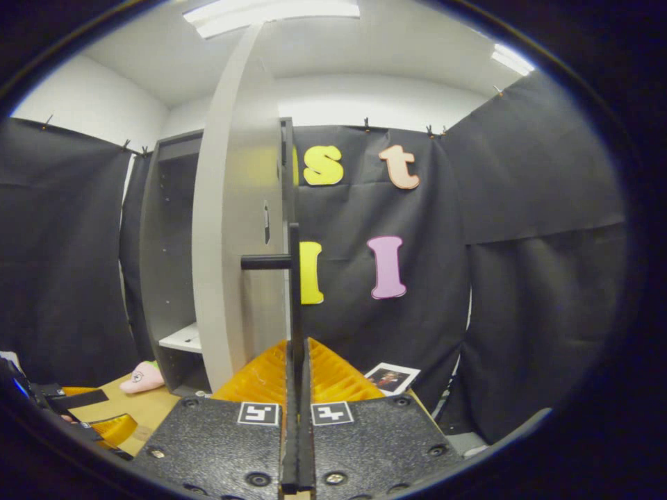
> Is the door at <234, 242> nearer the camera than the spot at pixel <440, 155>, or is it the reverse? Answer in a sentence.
Between the door at <234, 242> and the spot at pixel <440, 155>, the one more in the foreground is the door at <234, 242>.
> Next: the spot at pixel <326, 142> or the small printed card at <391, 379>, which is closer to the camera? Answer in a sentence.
Of the spot at pixel <326, 142> and the small printed card at <391, 379>, the camera is closer to the small printed card at <391, 379>.
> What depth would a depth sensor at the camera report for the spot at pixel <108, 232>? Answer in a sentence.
From the lens, the spot at pixel <108, 232> is about 62.7 cm away.
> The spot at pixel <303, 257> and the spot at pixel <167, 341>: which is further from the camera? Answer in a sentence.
Of the spot at pixel <303, 257> and the spot at pixel <167, 341>, the one with the larger depth is the spot at pixel <303, 257>.
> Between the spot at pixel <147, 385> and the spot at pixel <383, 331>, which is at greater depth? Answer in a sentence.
Of the spot at pixel <147, 385> and the spot at pixel <383, 331>, the more distant from the viewpoint is the spot at pixel <383, 331>.
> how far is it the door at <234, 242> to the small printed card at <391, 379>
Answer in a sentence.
A straight line from the door at <234, 242> to the small printed card at <391, 379> would be 65.7 cm long.
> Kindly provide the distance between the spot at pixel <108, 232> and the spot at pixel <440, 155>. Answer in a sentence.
A straight line from the spot at pixel <108, 232> to the spot at pixel <440, 155> would be 164.3 cm long.
